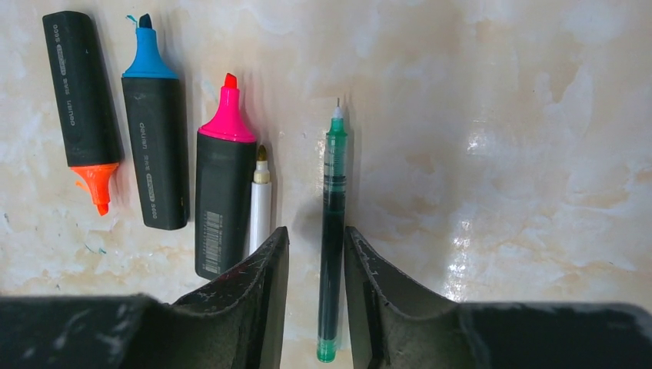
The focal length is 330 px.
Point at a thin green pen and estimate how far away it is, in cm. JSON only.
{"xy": [336, 136], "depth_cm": 13.7}
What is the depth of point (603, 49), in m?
0.112
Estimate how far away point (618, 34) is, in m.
0.110
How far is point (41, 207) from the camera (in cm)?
20.5
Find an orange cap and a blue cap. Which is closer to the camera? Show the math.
Orange cap: pixel (96, 173), depth ≈ 17.0 cm
Blue cap: pixel (148, 67), depth ≈ 14.7 cm
Compare the depths: 14.7 < 17.0
Closer to the camera: blue cap
